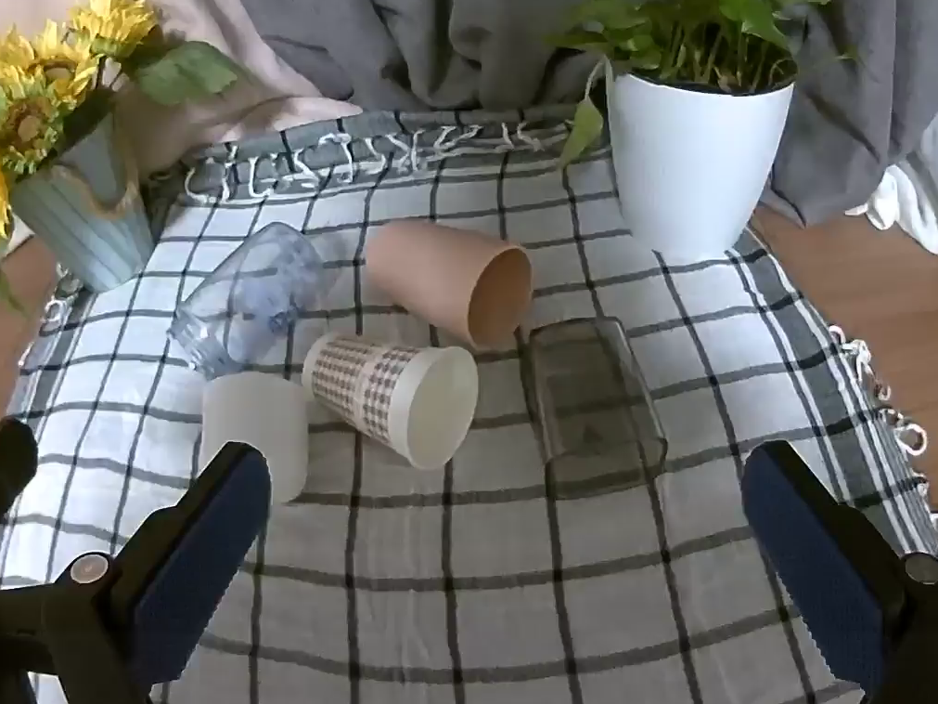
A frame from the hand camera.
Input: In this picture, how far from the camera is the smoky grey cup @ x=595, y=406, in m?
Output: 0.349
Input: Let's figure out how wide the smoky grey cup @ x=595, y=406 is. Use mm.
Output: 77
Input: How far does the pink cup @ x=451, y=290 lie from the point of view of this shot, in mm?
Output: 354
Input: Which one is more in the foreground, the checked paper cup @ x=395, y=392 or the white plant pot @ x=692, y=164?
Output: checked paper cup
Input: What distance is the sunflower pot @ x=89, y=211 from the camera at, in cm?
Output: 40.9
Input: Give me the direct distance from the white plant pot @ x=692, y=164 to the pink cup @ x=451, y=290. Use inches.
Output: 7.1
